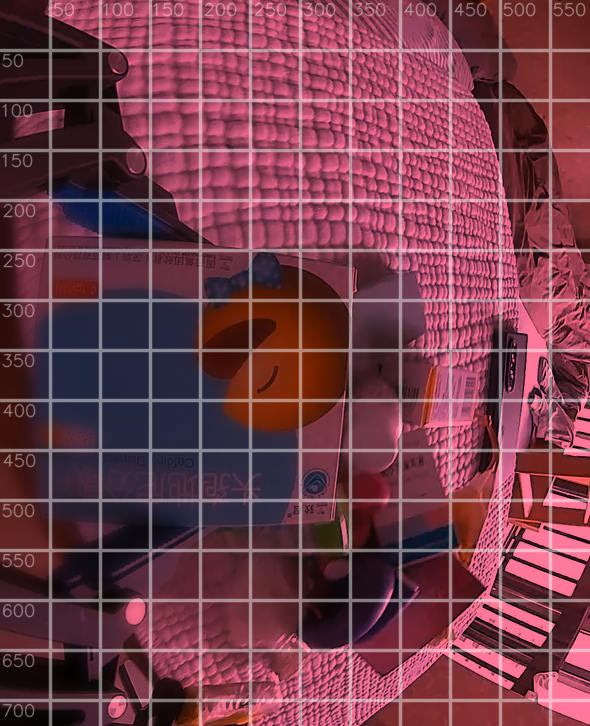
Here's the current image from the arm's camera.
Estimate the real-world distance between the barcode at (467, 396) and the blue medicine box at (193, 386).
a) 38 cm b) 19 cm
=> b
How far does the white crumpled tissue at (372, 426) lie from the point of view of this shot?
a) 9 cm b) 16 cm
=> b
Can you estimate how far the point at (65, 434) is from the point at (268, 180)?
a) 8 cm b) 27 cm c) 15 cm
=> c
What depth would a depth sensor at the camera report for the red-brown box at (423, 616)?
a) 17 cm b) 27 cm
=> a
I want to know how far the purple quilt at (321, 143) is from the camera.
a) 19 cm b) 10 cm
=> a
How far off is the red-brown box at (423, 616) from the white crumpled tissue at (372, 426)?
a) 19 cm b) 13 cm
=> b
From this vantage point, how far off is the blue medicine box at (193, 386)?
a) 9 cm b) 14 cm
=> a
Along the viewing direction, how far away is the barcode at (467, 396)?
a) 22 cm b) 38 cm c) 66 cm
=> a
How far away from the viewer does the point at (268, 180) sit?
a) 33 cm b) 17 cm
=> b
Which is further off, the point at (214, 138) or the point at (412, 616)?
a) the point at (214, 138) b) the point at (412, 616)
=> b
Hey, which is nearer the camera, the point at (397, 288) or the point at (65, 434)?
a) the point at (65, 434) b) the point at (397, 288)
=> a
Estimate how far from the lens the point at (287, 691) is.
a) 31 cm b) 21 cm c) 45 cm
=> b
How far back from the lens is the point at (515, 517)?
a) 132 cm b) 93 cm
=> a
